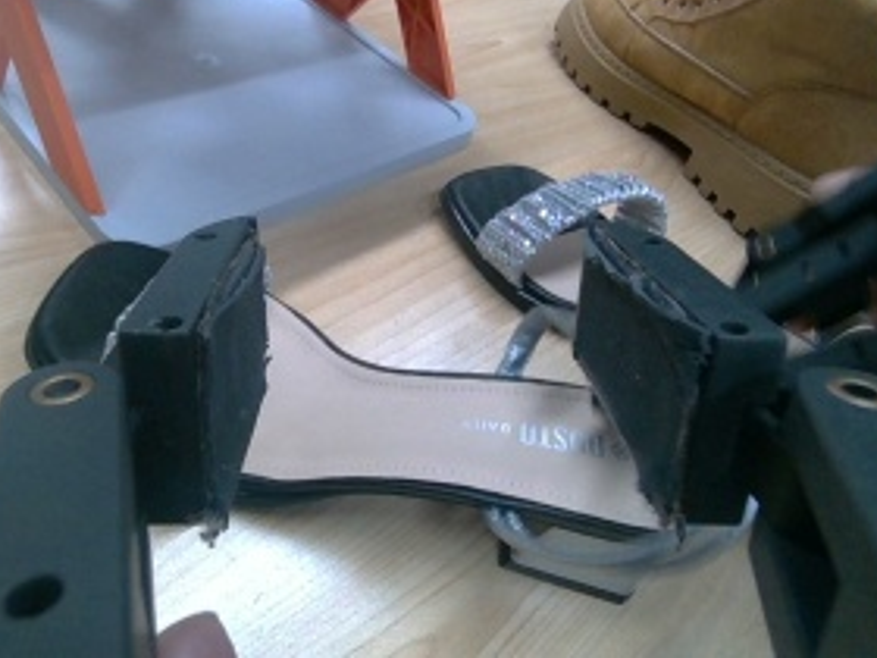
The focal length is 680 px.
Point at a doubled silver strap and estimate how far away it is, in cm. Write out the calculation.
Position in the image: (565, 202)
Endpoints: (481, 252), (656, 191)
Size in pixels = √((656 - 481)² + (252 - 191)²) = 185 px
Real size ≈ 9.6 cm
Depth = focal length × real size / size in pixels = 680 × 9.6 / 185 = 35.3 cm
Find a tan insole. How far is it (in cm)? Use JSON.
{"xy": [358, 421], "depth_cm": 24.1}
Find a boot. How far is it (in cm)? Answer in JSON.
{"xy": [731, 61], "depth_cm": 40.0}
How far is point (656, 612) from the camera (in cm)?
23.7
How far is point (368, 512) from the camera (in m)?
0.241
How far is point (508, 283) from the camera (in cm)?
32.8
